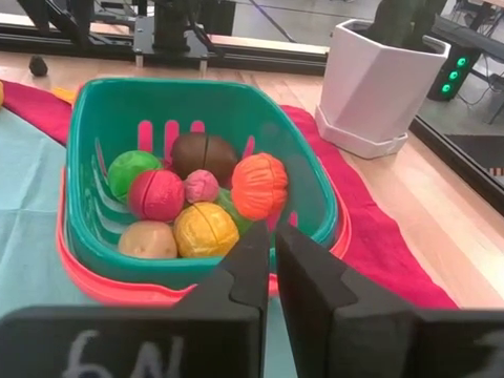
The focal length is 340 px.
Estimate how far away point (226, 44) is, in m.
0.666
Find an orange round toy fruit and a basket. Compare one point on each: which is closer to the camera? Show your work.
Orange round toy fruit: pixel (260, 174), depth ≈ 25.7 cm
Basket: pixel (134, 113), depth ≈ 32.9 cm
Comparison: 25.7 < 32.9
Closer: orange round toy fruit
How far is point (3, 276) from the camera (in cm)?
23.9
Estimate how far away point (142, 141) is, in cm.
34.6
